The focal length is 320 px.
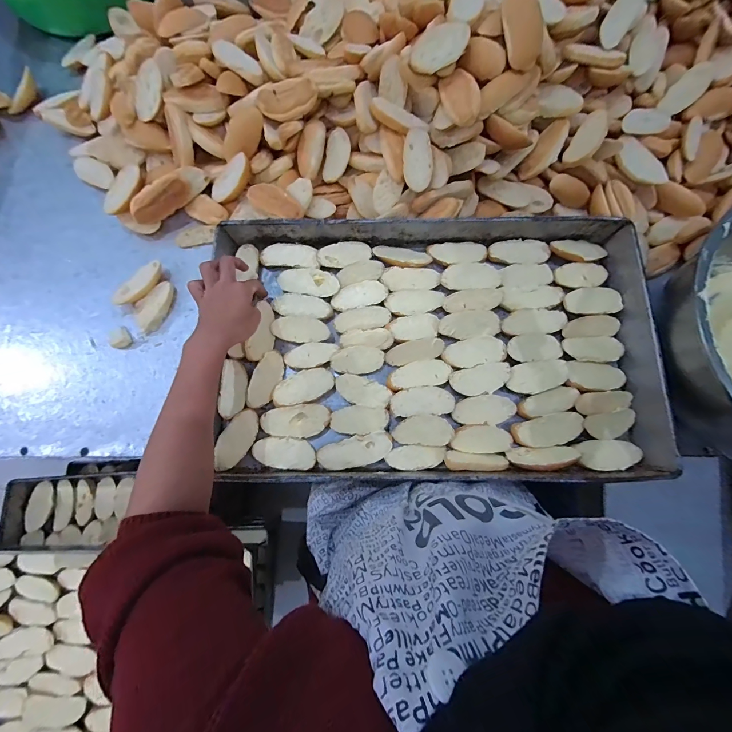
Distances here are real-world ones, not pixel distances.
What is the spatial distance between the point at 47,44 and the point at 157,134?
1.459ft

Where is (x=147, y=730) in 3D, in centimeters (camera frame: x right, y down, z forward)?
(-11.6, 19.3, 16.9)

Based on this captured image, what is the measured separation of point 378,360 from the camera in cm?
48.1

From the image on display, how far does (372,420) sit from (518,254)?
350mm

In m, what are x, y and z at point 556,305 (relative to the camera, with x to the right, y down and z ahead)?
(0.294, -0.094, 0.493)

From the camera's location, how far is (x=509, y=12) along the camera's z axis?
41.7cm

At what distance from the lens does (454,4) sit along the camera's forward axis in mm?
433

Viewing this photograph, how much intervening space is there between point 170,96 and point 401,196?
1.259 feet

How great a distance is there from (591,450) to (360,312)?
378mm

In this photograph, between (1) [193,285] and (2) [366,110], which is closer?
(1) [193,285]

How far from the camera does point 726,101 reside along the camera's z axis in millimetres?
519

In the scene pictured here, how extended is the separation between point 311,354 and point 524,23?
0.513m

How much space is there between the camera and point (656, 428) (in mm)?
424

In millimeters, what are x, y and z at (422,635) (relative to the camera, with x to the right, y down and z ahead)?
(31, 149, 177)

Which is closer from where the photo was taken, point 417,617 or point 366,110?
point 417,617

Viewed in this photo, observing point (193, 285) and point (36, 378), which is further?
point (36, 378)

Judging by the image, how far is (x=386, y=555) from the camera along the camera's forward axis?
0.757ft

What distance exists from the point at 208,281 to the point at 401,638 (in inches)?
16.59

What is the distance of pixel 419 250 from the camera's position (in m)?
0.522

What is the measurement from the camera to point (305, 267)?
0.501 metres

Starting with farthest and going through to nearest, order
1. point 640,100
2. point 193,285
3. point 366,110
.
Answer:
point 640,100 → point 366,110 → point 193,285

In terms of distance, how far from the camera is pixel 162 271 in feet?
1.689

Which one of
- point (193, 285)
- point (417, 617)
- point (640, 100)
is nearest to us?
point (417, 617)
